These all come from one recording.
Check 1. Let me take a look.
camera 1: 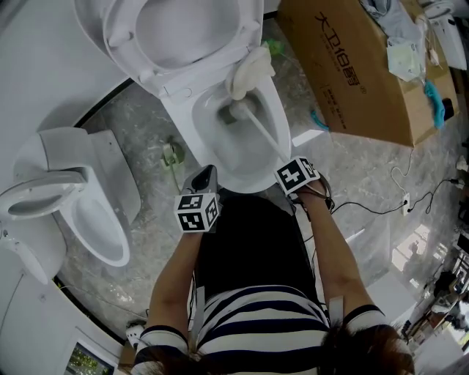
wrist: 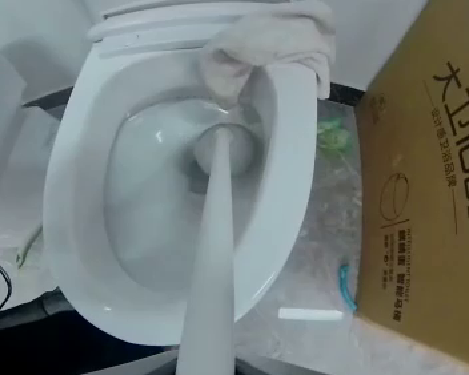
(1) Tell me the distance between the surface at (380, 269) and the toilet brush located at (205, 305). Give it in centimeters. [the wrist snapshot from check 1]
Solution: 61.8cm
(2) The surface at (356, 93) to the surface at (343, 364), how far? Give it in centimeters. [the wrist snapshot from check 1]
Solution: 98.0cm
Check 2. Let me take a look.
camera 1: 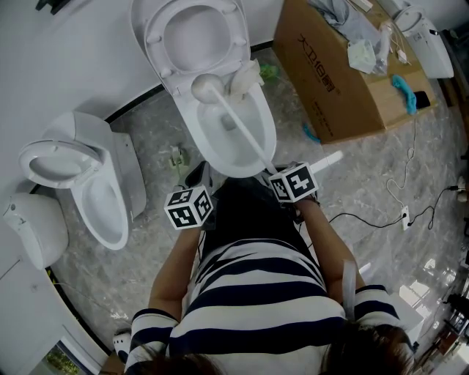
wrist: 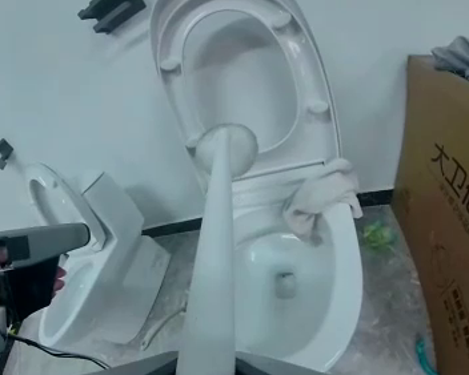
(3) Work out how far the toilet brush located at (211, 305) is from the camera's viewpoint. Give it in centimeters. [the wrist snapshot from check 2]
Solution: 8.5cm
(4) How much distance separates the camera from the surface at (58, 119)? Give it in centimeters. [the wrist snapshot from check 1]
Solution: 69.9cm
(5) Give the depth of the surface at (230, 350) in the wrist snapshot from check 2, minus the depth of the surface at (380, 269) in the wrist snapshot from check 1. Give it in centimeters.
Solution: -41.9cm
